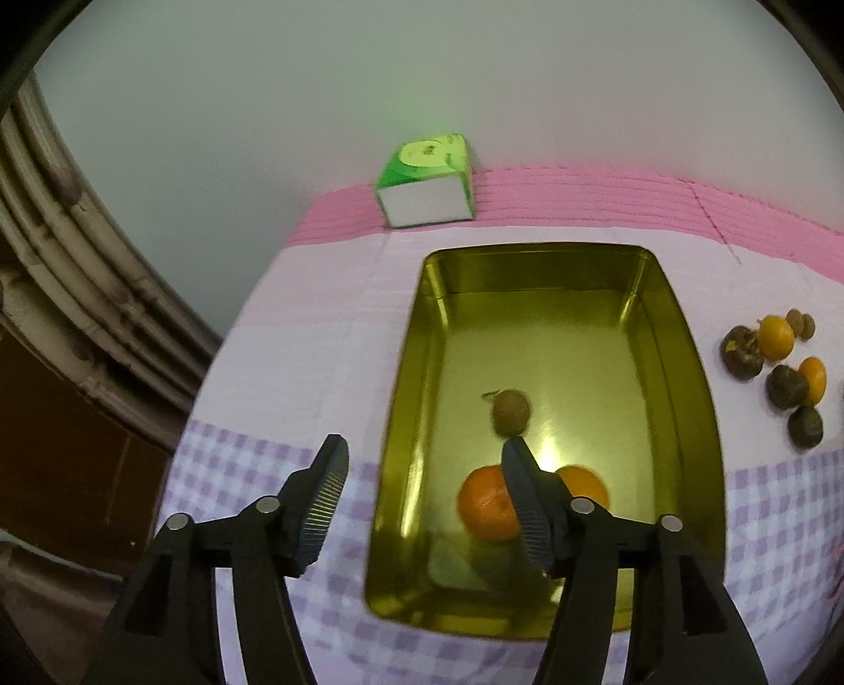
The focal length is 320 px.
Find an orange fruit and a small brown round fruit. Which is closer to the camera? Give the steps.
Orange fruit: pixel (485, 505), depth ≈ 14.2 cm
Small brown round fruit: pixel (511, 408), depth ≈ 18.2 cm
Compare the depths: 14.2 < 18.2
Closer to the camera: orange fruit
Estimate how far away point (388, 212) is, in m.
0.331
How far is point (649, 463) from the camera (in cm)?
15.6
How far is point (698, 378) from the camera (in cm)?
13.4
